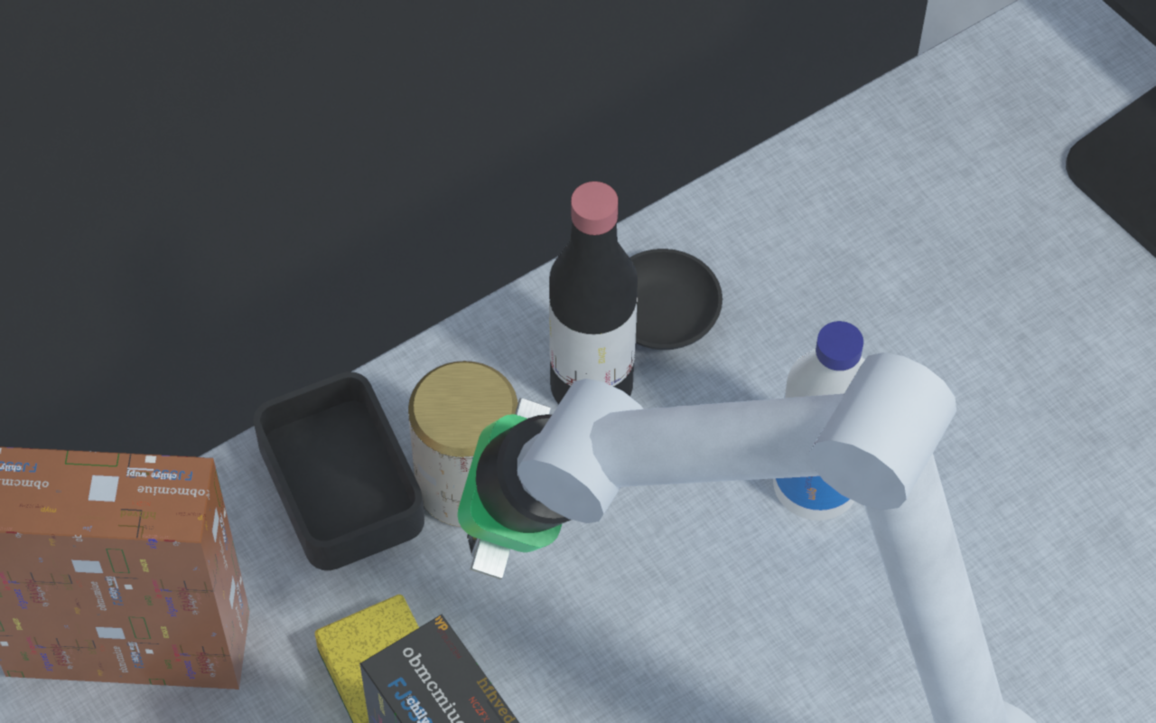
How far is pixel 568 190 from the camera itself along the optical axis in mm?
2611

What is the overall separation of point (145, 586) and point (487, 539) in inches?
8.68

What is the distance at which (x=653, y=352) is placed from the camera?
190.2 centimetres

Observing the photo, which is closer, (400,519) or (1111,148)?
(400,519)

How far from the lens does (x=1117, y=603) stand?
1800mm

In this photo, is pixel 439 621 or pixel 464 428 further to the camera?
pixel 464 428

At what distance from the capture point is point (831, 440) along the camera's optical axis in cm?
131.8

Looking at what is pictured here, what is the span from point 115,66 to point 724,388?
55.5 centimetres

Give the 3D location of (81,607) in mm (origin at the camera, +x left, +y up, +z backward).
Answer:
(316, -156, -1666)

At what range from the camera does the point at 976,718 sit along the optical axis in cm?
151.6

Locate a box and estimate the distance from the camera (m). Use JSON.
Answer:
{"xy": [118, 570], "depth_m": 1.617}

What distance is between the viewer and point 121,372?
2.383m

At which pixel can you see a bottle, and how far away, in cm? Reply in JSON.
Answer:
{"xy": [592, 298], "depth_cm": 174.5}

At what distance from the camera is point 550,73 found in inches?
95.64

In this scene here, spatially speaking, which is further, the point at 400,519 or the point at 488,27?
the point at 488,27

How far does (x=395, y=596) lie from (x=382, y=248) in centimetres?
76.8

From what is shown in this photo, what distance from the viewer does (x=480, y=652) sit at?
177.9 centimetres

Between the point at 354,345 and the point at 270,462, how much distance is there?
30.89 inches

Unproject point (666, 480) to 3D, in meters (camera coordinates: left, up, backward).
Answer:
(-0.048, -0.064, -1.418)
